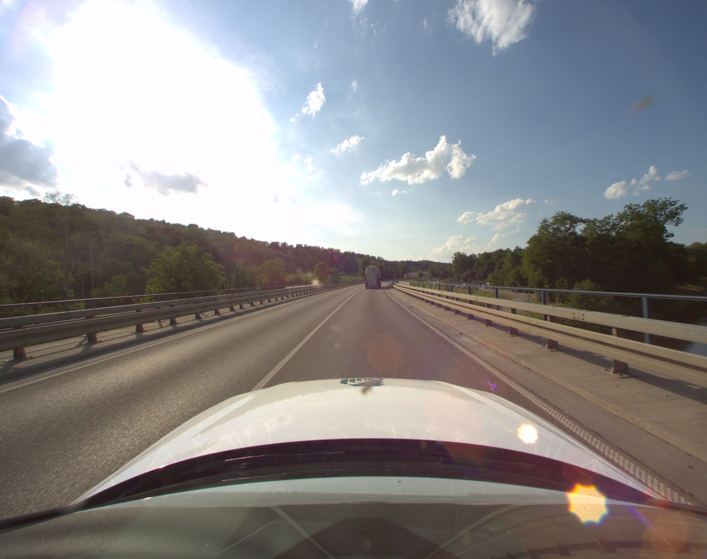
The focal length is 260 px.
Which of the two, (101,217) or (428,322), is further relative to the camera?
(101,217)

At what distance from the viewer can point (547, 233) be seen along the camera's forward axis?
207 feet

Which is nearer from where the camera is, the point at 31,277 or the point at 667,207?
the point at 31,277

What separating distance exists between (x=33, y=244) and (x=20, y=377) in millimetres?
48107

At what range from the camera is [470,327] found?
779cm

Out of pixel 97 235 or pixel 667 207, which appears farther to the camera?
pixel 667 207

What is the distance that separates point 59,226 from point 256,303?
114ft

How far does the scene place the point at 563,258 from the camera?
57.2 m

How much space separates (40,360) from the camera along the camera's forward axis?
5038 millimetres

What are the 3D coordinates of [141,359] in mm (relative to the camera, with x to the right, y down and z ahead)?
(-4314, 1593, 5264)

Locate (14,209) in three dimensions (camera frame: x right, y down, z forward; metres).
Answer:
(-39.93, -7.83, 30.68)

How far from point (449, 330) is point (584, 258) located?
221 feet

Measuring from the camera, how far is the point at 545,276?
59.1 metres

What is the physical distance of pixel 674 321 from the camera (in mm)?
3119

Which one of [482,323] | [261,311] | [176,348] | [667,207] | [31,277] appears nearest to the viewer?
[176,348]

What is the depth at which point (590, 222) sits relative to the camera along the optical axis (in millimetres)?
69545

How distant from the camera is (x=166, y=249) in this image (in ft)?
109

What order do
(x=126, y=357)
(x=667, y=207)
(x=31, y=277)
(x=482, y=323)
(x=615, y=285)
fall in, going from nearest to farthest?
(x=126, y=357) < (x=482, y=323) < (x=31, y=277) < (x=615, y=285) < (x=667, y=207)

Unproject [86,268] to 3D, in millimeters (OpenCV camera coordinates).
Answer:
(-34297, -1189, 33329)

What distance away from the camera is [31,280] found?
3313 cm

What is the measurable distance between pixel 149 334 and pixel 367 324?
638 cm

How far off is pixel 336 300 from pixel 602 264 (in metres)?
65.3

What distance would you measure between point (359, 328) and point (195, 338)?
15.2ft
